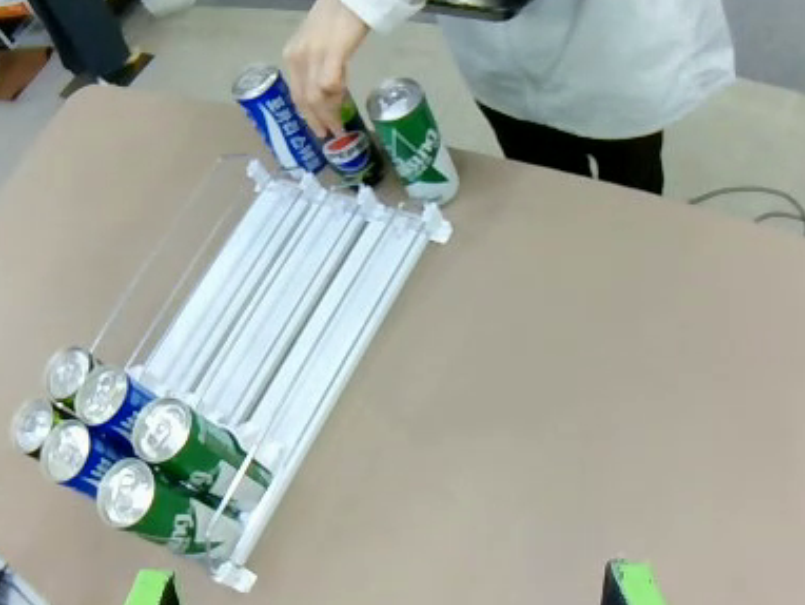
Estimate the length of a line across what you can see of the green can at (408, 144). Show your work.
Physical size ≈ 4.9 cm
Opposite edges: (388, 154), (438, 131)
Size in the image = √((438 - 388)² + (154 - 131)²) = 55 px
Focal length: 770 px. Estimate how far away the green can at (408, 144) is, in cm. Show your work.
Distance = focal length · physical size / size in the image = 770 · 4.9 / 55 = 68.6 cm
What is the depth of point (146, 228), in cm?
85.6
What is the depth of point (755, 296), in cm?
59.1
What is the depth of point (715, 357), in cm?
58.0
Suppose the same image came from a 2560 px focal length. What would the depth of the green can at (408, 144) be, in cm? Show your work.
Distance = focal length · physical size / size in the image = 2560 · 4.9 / 55 = 228.1 cm
